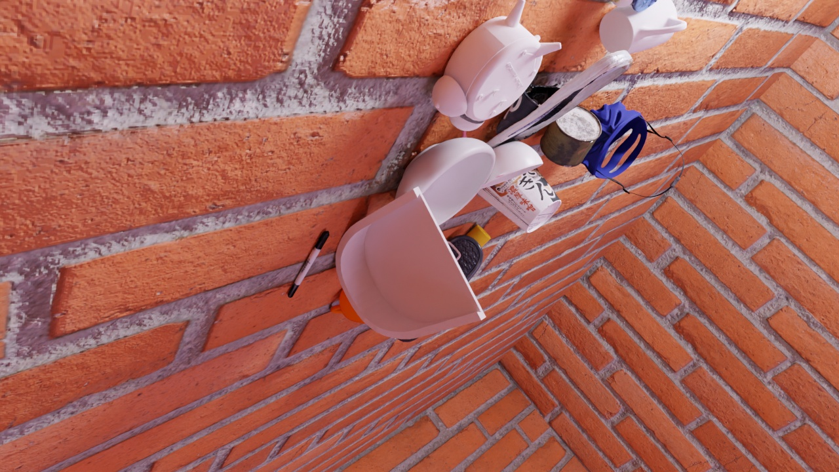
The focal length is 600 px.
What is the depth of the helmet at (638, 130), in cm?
119.4
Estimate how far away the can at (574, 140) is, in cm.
110.9
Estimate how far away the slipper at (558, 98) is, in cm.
92.2
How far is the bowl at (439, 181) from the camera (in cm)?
89.5
